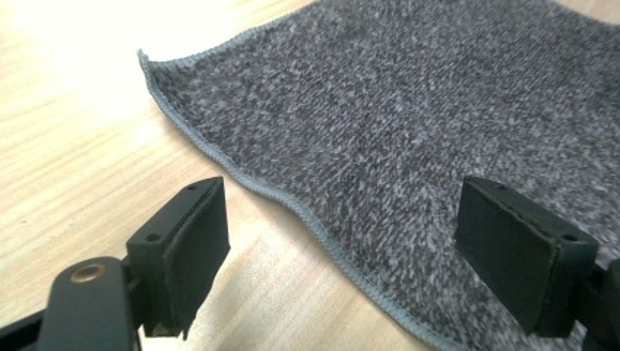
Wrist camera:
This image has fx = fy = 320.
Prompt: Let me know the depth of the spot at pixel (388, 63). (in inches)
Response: 7.5 inches

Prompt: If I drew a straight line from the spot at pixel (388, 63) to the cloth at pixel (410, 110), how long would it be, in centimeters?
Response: 3.9 centimeters

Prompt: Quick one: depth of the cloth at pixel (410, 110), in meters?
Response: 0.172 meters

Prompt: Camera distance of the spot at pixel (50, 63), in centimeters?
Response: 17.1 centimeters

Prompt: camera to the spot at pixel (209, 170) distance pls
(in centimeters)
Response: 14.5 centimeters

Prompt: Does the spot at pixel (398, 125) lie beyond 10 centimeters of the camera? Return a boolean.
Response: True

